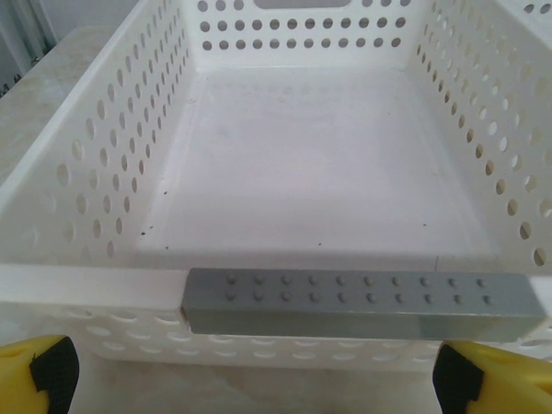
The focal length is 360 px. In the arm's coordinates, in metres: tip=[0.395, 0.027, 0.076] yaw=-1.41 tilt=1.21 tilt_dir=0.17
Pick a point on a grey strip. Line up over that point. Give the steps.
Grey strip: pixel (362, 304)
Going straight down, the gripper lands at: (254, 355)
Offset right in the picture ≈ 0.025 m
Offset up in the picture ≈ 0.004 m
Picture right, in the arm's axes = (cos(yaw), sin(yaw)) = (cos(-1.41), sin(-1.41)) = (0.160, -0.987)
Picture up, in the arm's axes = (-sin(yaw), cos(yaw)) = (0.987, 0.160)
Move = offset right × picture right + offset up × picture up = 0.025 × (0.160, -0.987) + 0.004 × (0.987, 0.160) = (0.008, -0.024) m
Goal = tip + move = (0.395, 0.027) + (0.008, -0.024) = (0.403, 0.003) m
Distance to move = √(0.008² + (-0.024)²) = 0.025 m
Lined up to begin with (within 0.02 m)? 0.025 ≥ 0.02, so no
